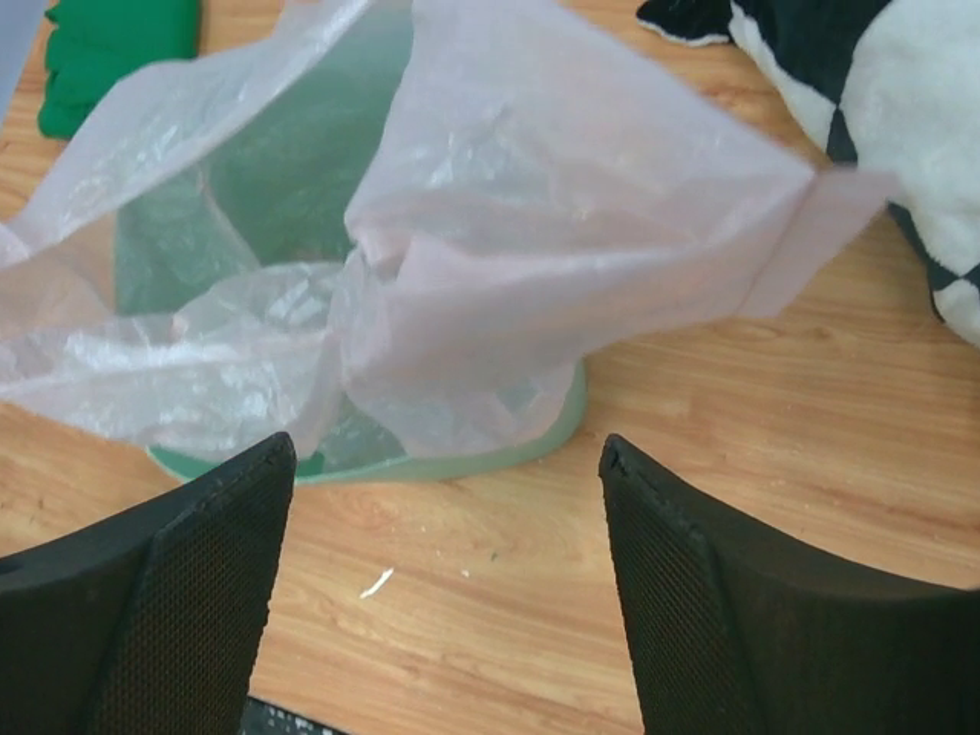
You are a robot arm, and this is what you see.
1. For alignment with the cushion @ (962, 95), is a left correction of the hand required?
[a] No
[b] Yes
[a]
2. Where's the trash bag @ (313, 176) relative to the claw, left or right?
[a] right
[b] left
[b]
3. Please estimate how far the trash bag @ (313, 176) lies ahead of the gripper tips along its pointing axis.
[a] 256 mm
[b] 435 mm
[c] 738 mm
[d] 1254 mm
[a]
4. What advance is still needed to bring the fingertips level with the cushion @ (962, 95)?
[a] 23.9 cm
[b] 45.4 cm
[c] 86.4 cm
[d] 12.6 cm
[a]
